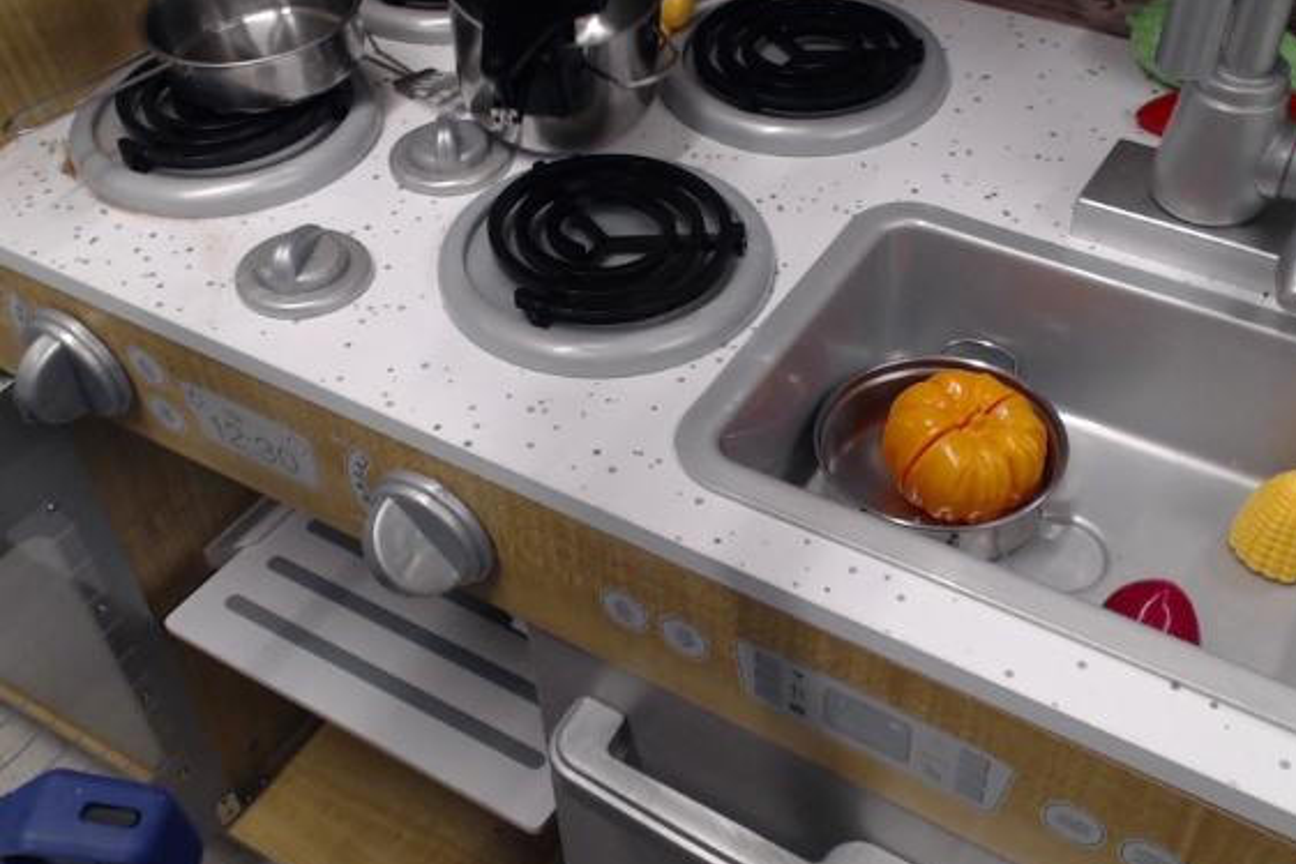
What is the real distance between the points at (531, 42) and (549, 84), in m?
0.020
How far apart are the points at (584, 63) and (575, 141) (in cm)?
3.2
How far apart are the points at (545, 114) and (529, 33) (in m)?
0.046
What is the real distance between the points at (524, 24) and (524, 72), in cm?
2.1
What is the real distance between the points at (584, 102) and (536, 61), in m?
0.071
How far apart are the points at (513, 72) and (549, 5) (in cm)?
2.8
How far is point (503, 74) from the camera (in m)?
0.515
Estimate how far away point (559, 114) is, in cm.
55.2
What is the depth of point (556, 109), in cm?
54.9
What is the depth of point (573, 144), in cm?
57.3
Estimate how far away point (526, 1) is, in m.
0.512
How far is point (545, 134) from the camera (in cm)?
57.6
